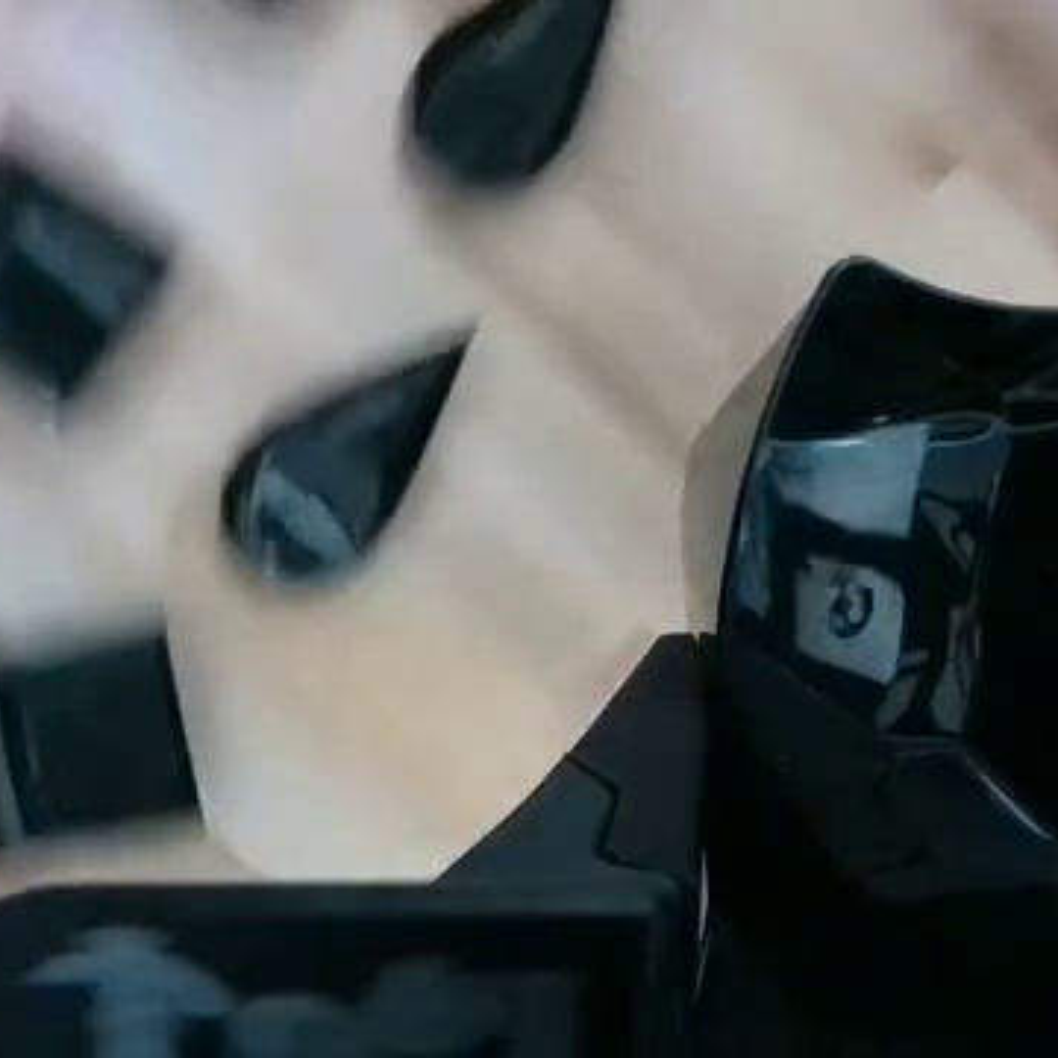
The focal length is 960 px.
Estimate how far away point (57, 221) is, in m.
0.288
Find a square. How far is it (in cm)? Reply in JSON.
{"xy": [72, 715], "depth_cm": 28.9}
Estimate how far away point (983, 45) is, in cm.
30.1
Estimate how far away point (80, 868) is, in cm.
29.1
